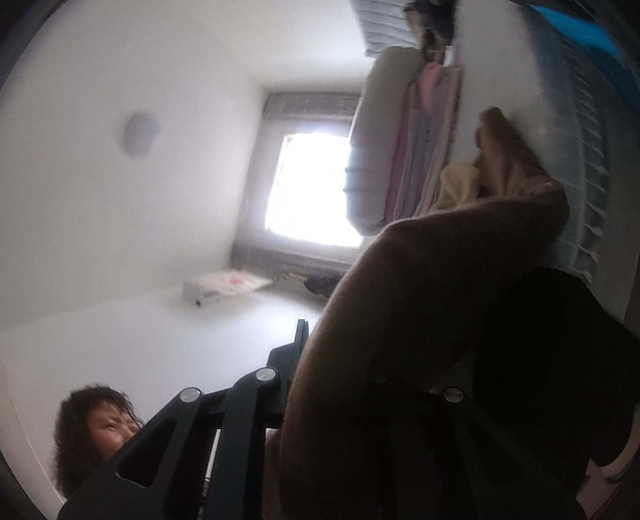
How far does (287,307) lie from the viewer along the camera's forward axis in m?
2.83

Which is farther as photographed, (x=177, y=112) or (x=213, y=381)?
(x=177, y=112)

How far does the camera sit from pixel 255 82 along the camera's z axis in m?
2.83

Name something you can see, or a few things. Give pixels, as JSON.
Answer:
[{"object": "bright window", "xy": [312, 188]}, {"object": "brown coat", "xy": [419, 300]}]

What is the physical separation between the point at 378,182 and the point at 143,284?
2.44 metres

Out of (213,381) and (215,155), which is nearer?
(213,381)

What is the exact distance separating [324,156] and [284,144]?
0.67 m

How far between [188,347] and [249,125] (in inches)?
120.35

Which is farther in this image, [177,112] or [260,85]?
[260,85]

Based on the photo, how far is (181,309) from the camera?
2.09 metres

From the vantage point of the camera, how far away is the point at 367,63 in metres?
2.15

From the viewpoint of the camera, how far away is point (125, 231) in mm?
1794

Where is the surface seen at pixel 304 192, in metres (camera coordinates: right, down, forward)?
(-0.204, -1.006, 3.313)

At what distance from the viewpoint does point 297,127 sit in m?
3.26

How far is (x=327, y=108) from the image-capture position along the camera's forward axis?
10.106 ft

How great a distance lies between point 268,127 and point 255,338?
121.66 inches

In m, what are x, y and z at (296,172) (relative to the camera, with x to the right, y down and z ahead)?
(-0.322, -1.306, 3.315)

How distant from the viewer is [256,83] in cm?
284.1
